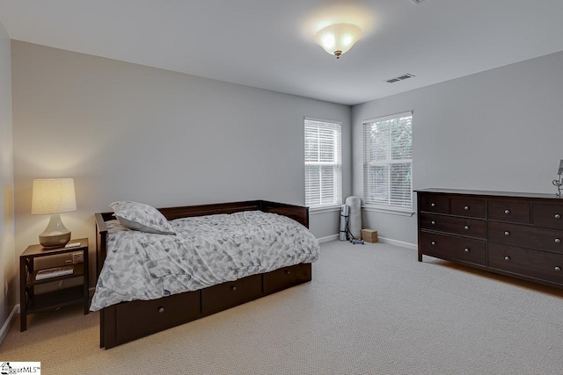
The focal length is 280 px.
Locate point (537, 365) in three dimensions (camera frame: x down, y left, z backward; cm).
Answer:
(113, -162, -179)

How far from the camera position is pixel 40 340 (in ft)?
7.06

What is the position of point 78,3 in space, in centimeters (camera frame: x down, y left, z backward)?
(-133, 146, -204)

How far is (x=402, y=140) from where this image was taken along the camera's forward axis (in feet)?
15.0

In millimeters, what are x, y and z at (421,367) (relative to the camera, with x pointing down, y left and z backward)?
(1139, -886, -1789)

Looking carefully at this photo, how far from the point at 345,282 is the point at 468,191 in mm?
2078

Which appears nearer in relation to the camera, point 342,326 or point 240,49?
point 342,326

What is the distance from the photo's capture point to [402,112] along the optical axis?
177 inches

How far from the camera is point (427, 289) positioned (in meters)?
2.99

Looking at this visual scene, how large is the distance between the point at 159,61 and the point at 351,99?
122 inches

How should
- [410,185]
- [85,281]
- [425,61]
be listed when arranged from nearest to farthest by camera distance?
[85,281] → [425,61] → [410,185]

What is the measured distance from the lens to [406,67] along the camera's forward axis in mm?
3367

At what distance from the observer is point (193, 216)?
3.54 meters

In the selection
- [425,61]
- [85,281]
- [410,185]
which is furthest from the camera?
[410,185]

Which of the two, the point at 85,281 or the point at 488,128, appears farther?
the point at 488,128

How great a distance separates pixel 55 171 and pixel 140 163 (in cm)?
76

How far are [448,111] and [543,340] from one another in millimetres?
2906

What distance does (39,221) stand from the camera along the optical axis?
2703 millimetres

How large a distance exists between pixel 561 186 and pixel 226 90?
4.06 metres

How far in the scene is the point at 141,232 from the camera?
7.86 ft

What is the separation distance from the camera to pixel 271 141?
4316mm

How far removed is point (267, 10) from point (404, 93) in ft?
10.1
